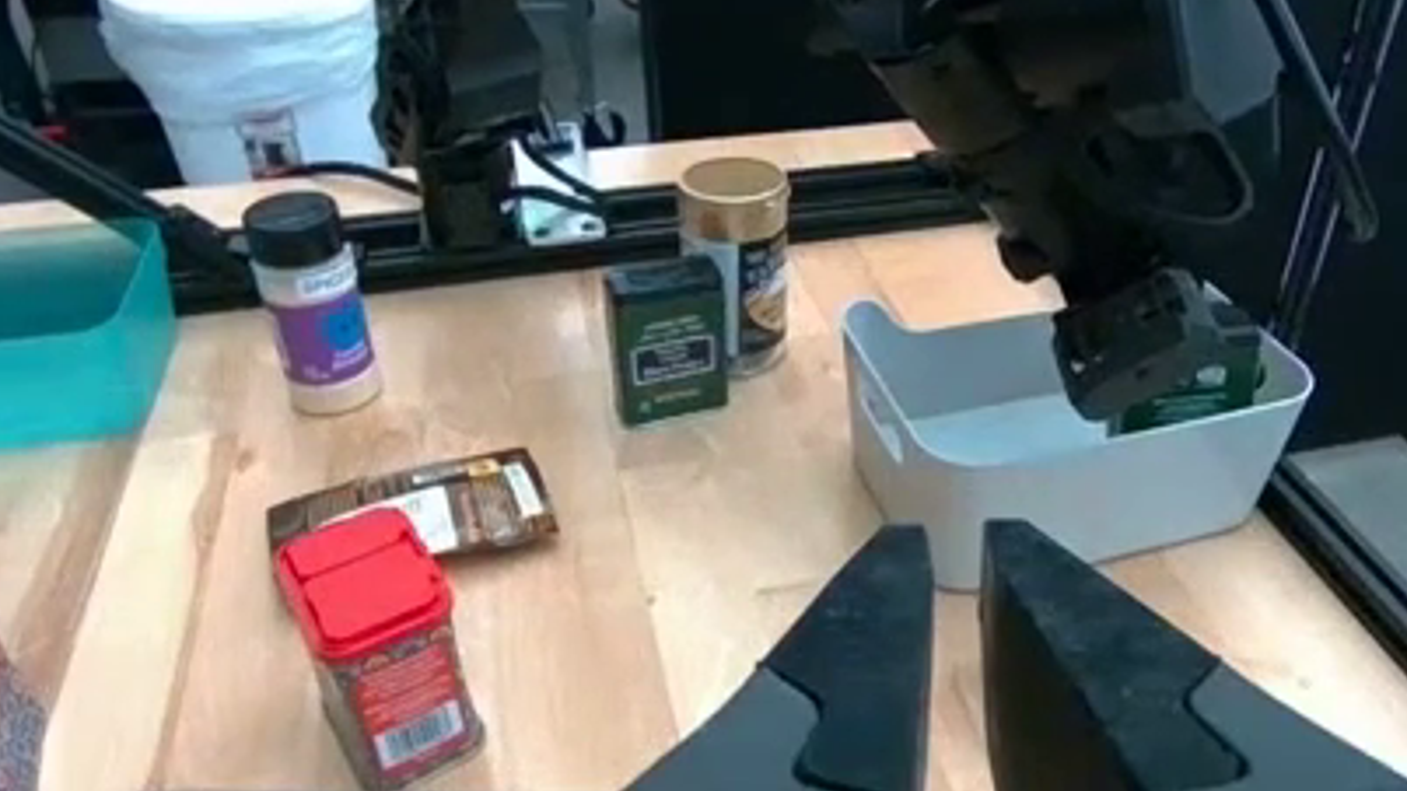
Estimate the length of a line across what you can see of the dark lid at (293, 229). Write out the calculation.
Actual span: about 4.3 cm
Edge pixels: (245, 236), (338, 223)
Apparent span = sqrt((338 - 245)^2 + (236 - 223)^2) = 94 px
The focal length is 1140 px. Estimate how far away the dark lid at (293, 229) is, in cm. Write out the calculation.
Depth = focal length * actual span / apparent span = 1140 * 4.3 / 94 = 52.1 cm
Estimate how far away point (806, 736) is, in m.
0.06
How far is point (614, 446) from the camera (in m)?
0.59
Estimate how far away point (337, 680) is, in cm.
37.6
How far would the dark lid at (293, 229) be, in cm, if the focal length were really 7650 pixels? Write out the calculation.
Depth = focal length * actual span / apparent span = 7650 * 4.3 / 94 = 349.9 cm
